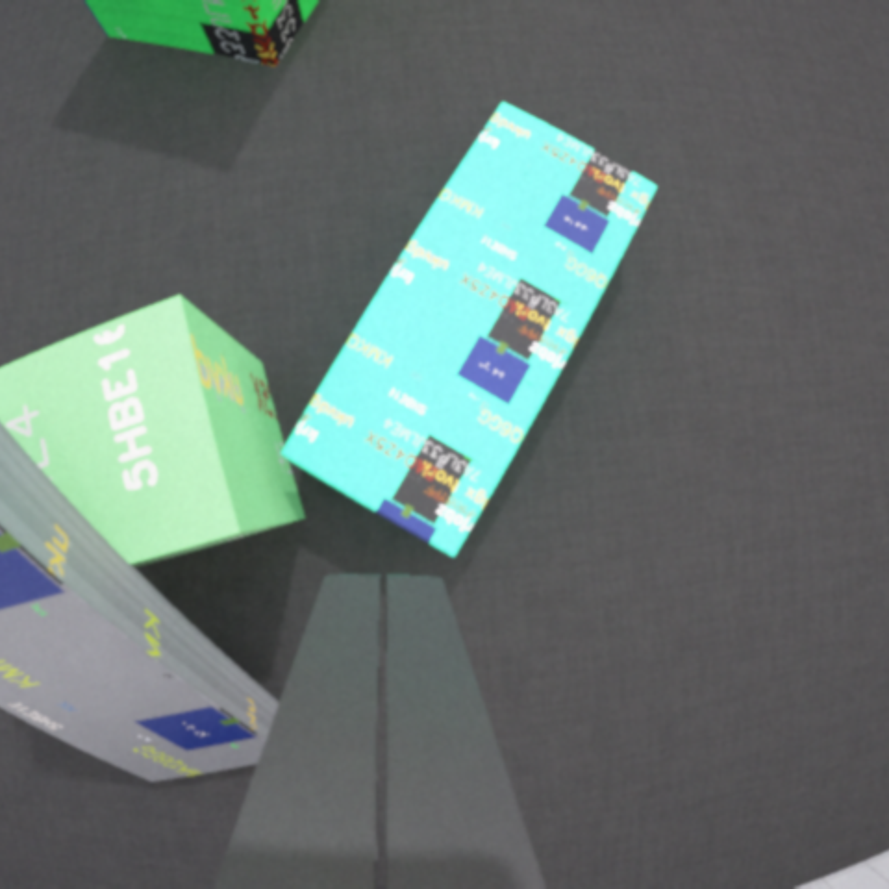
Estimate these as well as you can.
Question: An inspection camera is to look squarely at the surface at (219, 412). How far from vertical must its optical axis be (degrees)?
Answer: ~90 degrees

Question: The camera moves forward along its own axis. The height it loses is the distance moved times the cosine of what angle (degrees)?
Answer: ~5 degrees

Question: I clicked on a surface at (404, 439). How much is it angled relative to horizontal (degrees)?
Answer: ~0 degrees

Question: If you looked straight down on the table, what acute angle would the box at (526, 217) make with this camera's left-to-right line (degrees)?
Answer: ~60 degrees

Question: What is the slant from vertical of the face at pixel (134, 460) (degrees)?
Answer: ~90 degrees

